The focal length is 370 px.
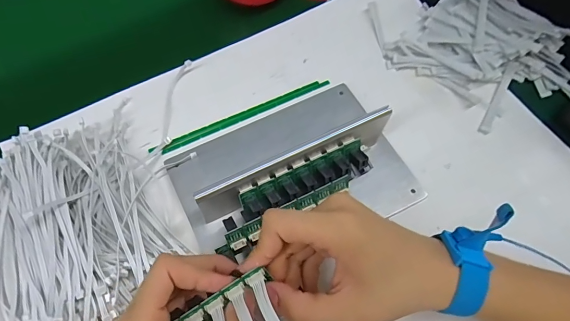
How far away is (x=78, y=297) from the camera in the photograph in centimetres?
25.5

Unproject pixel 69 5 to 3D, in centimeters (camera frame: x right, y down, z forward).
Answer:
(-40.2, -28.6, 66.4)

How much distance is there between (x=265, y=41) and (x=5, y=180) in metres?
0.287

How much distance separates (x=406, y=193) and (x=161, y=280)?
0.225 meters

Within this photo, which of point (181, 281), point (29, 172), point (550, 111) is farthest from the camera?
point (550, 111)

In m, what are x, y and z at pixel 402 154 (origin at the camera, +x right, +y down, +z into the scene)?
(0.112, -0.005, 0.368)

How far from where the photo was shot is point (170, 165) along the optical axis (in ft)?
1.102

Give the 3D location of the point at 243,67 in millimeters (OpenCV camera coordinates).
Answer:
(-46, -100, 401)

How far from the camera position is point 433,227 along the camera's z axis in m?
0.336

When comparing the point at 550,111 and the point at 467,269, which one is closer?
the point at 467,269

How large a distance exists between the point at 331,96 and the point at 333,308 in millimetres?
224

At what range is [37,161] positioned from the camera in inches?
11.61

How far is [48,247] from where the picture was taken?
0.870 ft

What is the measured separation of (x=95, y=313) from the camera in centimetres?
25.9

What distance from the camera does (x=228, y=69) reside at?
0.399 metres

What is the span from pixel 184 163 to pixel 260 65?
14.3 centimetres

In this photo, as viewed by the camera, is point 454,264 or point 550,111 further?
point 550,111

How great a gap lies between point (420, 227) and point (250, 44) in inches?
10.06

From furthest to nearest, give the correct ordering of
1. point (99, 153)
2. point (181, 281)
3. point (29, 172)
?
point (99, 153) → point (29, 172) → point (181, 281)

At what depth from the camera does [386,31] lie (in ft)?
1.437

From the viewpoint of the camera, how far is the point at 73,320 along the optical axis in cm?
24.9

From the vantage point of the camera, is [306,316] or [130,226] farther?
[130,226]

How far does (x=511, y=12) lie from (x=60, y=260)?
1.615 ft
